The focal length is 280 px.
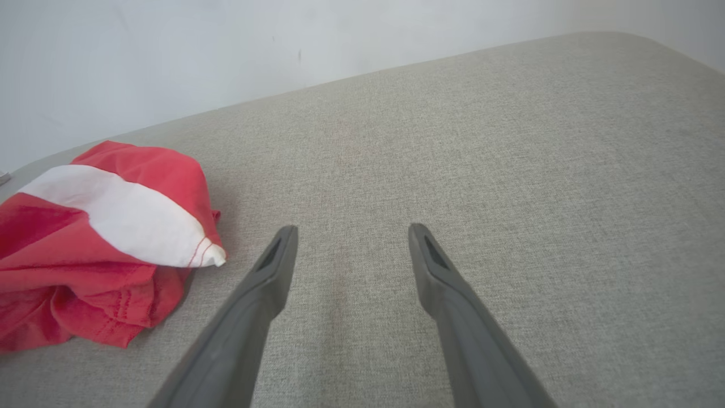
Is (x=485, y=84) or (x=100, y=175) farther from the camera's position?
(x=485, y=84)

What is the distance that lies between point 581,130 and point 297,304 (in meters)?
0.234

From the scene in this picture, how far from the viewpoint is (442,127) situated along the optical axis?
0.231m

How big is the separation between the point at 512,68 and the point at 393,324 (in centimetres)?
28.7

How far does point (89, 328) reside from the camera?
154mm

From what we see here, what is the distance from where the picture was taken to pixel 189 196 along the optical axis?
17.2cm

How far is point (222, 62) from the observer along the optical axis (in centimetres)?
48.9

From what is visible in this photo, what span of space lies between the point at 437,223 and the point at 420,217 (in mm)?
11

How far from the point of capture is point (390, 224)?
0.583 feet

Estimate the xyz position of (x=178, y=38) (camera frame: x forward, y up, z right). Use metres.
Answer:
(0.461, 0.320, -0.318)

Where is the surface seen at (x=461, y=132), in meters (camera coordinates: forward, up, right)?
(0.221, 0.074, 0.079)

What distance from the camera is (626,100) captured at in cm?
21.4

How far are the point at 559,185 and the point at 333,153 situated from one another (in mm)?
165

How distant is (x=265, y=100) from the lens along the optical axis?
1.203 ft

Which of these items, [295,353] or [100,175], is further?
[100,175]

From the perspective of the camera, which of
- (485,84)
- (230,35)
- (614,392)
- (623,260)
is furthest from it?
(230,35)

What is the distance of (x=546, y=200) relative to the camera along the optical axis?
166mm

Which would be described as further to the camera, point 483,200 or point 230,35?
point 230,35

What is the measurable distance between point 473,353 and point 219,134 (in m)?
0.336

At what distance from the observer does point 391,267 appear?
0.524 feet

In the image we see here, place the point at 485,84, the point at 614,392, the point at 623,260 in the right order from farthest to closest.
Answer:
the point at 485,84 → the point at 623,260 → the point at 614,392

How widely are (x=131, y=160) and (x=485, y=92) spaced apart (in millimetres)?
300

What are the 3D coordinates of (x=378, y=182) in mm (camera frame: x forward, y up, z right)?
(202, 31, 11)
